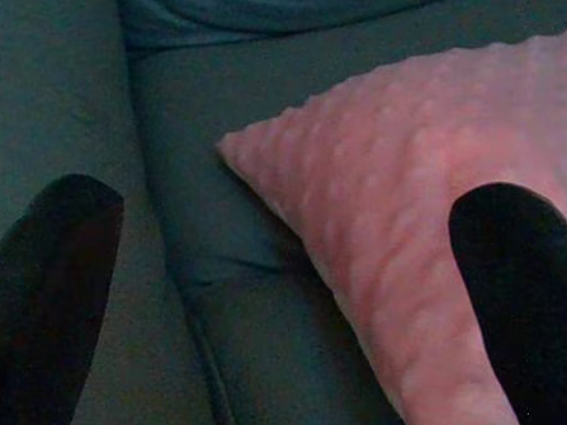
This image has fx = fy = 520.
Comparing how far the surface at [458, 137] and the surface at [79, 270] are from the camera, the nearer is the surface at [79, 270].
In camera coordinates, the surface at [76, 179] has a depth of 0.09 metres.
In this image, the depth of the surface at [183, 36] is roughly 0.44 metres.
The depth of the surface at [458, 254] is 0.11 metres.
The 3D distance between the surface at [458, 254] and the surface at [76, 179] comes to 0.07 metres.
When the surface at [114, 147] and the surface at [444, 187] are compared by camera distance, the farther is the surface at [114, 147].
